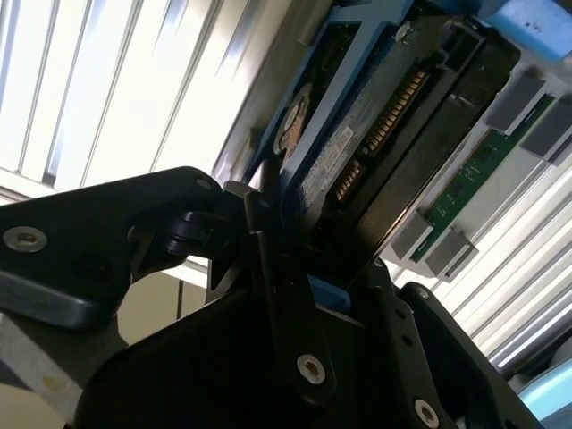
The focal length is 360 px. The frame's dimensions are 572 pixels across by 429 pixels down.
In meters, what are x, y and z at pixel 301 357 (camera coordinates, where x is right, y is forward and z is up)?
(0.003, 0.068, -0.028)

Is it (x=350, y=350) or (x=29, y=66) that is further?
(x=29, y=66)

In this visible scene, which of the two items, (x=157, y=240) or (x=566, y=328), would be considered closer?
(x=157, y=240)

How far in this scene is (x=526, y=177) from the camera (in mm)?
264

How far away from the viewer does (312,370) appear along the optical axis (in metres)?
0.067

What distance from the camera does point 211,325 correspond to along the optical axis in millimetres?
75

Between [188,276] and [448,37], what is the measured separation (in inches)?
10.17

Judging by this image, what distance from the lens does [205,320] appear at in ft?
0.249

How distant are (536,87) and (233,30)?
7.19 inches

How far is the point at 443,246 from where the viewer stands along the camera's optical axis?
27.3 centimetres

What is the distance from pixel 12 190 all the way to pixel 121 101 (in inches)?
4.43

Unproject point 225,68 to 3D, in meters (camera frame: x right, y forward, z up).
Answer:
(-0.036, 0.218, 0.089)

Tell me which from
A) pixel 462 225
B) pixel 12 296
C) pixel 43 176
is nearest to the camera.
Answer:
pixel 12 296

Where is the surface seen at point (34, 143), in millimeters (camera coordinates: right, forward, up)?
(-169, 237, 47)

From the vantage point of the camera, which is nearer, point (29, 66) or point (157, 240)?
point (157, 240)

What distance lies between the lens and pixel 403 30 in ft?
0.350

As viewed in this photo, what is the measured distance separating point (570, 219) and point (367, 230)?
0.276 meters

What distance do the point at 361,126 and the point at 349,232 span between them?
0.109ft

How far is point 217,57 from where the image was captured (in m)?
0.215

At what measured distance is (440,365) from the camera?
3.92 inches

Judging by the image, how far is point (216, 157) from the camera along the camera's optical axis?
0.808ft

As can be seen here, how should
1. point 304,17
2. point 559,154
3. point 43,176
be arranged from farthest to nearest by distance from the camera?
1. point 43,176
2. point 559,154
3. point 304,17

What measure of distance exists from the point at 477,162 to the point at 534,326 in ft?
0.715
